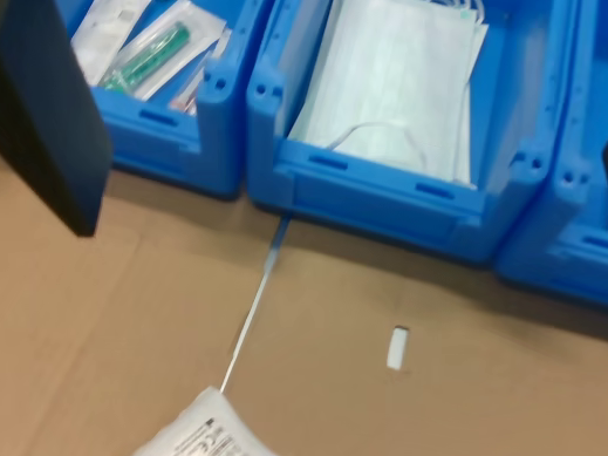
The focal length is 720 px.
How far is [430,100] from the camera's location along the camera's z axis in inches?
18.72

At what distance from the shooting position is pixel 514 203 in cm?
35.8

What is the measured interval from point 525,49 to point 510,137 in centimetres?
6.6

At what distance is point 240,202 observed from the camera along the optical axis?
442 millimetres

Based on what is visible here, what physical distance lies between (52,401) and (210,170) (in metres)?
0.144

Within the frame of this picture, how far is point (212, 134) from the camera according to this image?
37.3cm

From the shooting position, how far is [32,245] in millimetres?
406

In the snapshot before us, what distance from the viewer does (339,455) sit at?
1.150 feet

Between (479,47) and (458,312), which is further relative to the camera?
(479,47)

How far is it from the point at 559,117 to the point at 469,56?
0.166 m

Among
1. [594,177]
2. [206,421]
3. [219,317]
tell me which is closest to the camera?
[206,421]

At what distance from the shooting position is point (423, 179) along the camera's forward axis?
391 mm

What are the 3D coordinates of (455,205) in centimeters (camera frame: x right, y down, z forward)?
(8.1, -1.2, 38.5)

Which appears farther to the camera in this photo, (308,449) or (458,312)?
(458,312)

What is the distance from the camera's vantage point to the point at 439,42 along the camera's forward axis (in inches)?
19.85

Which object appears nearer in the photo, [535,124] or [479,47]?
[535,124]

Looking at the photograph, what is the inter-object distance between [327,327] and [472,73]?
225 mm

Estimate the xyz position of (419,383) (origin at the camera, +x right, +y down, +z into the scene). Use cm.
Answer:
(6.1, 8.2, 37.9)

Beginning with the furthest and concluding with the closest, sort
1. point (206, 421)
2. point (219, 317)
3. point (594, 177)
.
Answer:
1. point (594, 177)
2. point (219, 317)
3. point (206, 421)

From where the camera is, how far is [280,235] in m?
0.430

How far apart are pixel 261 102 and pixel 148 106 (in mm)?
86

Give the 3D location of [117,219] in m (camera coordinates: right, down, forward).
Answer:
(-0.107, -0.005, 0.423)
